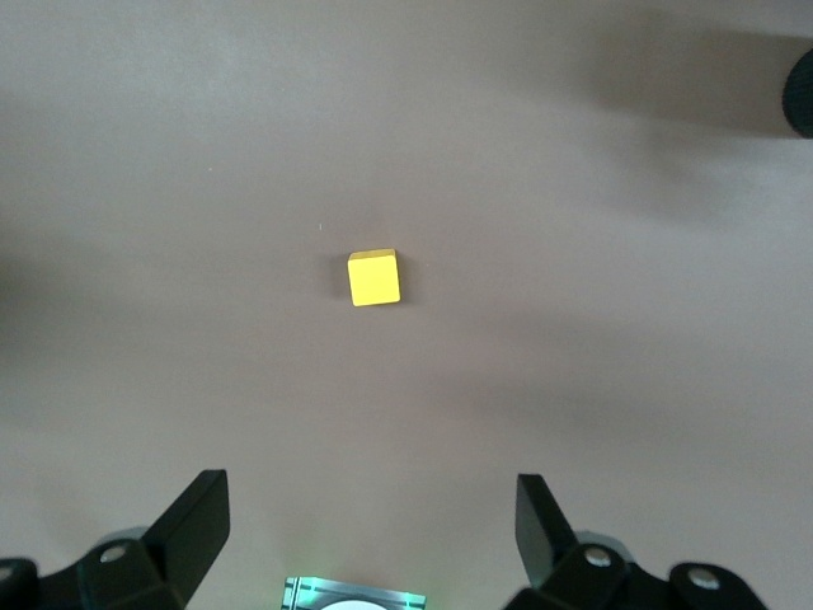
gripper aperture needed for the yellow block?
=> 2.0 inches wide.
Work out how far the yellow block is from the camera's viewpoint.
=> The camera is 19.8 inches from the yellow block.
